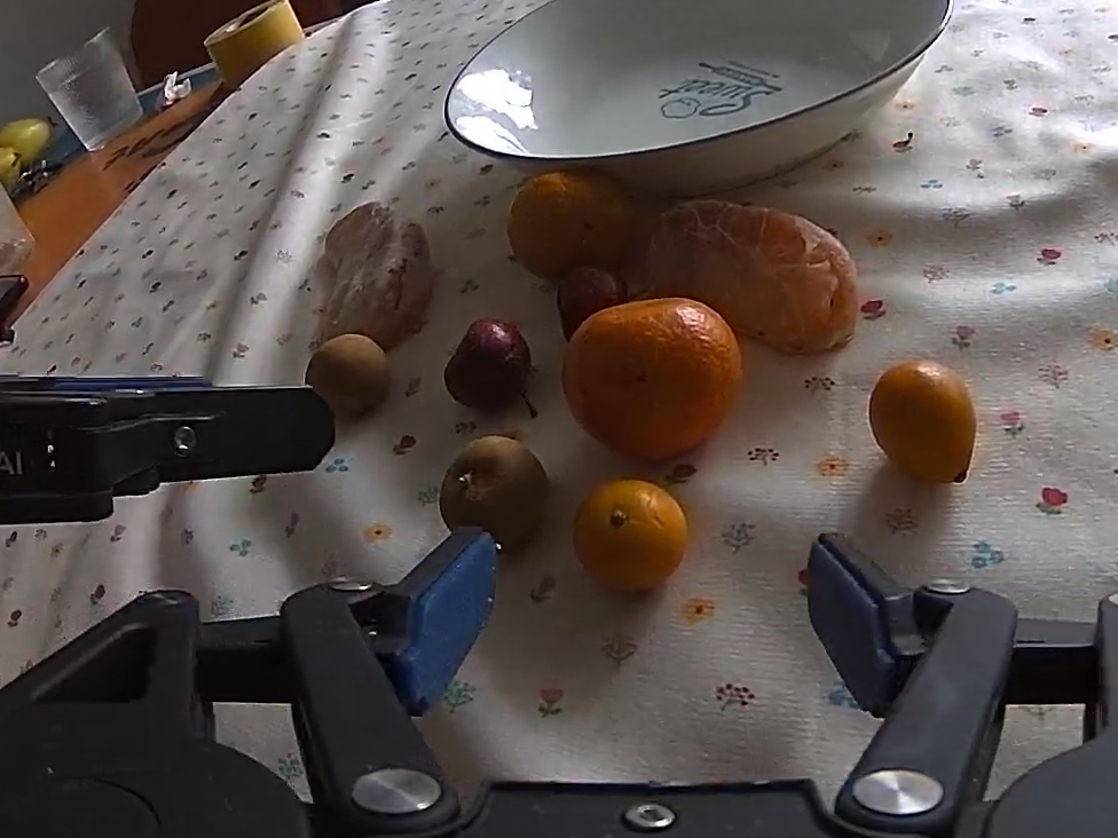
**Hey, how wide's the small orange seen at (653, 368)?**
44 mm

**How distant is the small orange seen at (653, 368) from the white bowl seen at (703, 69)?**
217 mm

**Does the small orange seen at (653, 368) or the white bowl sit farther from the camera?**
The white bowl

